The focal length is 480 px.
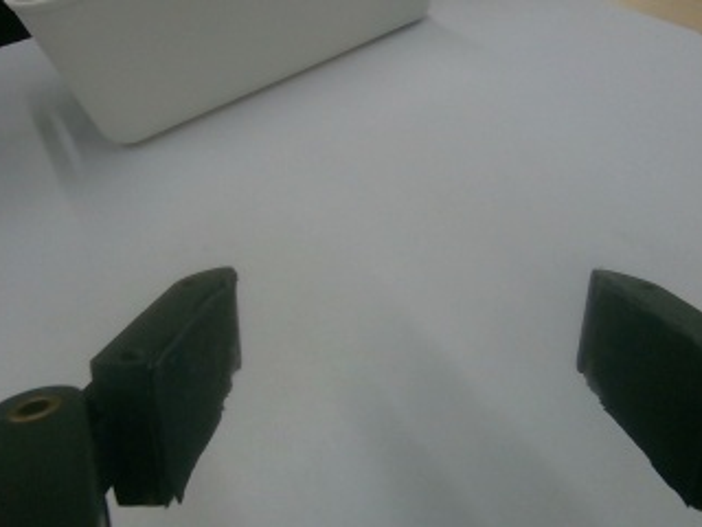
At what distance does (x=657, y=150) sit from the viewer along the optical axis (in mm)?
254

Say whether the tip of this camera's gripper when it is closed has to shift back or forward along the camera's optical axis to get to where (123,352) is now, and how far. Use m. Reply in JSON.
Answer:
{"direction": "back", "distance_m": 0.046}

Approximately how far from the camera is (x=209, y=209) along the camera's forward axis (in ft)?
0.882

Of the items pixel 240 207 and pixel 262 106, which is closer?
pixel 240 207

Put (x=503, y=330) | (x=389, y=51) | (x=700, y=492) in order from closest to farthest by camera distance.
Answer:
1. (x=700, y=492)
2. (x=503, y=330)
3. (x=389, y=51)

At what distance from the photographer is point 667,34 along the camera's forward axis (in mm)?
325

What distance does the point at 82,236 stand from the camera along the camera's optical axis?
0.268 meters

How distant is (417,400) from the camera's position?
186 mm

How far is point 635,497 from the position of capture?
0.509 feet

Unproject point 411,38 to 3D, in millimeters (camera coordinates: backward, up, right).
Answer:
(-359, 171, 46)

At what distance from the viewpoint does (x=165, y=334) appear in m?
0.071

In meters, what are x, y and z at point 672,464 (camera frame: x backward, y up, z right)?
(-0.074, -0.032, 0.051)

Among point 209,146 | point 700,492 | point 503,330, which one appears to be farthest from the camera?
point 209,146

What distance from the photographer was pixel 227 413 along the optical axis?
0.191 meters

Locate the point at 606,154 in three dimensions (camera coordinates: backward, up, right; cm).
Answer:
(-25.7, 6.0, 14.1)

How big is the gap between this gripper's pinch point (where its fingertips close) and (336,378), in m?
0.094

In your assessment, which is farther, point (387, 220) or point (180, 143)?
point (180, 143)

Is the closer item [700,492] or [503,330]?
[700,492]

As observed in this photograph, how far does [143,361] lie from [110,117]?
0.278m

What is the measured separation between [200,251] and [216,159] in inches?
2.92

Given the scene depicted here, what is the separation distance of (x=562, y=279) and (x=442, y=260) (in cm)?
5.5

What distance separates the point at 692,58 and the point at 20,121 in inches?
18.33

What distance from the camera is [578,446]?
0.549ft

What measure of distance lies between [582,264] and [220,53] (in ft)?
0.804

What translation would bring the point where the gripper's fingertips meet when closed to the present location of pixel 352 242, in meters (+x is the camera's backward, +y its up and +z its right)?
(-0.129, 0.017, -0.012)

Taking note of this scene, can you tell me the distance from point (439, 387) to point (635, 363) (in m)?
0.112

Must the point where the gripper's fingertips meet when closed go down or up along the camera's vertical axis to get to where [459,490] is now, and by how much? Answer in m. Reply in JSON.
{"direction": "down", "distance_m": 0.072}
